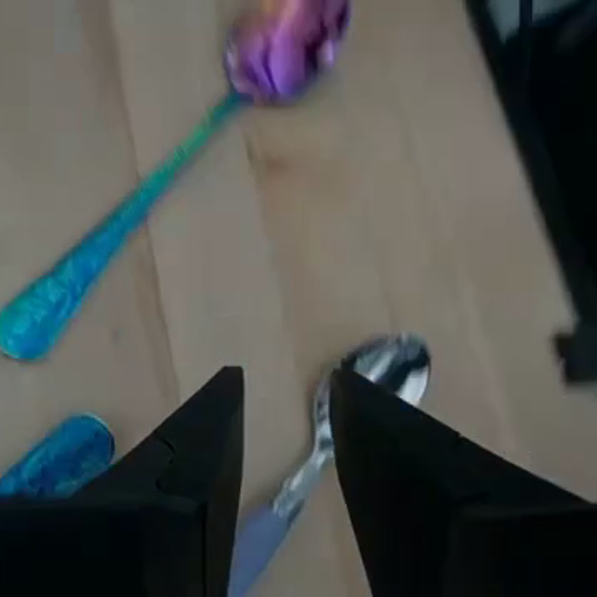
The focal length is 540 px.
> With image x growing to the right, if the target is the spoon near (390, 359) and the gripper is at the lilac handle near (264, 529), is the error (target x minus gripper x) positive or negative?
positive
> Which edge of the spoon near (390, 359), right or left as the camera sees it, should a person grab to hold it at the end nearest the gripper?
left
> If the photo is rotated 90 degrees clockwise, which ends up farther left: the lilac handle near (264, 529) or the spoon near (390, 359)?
the lilac handle
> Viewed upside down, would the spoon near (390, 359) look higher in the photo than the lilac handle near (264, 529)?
no
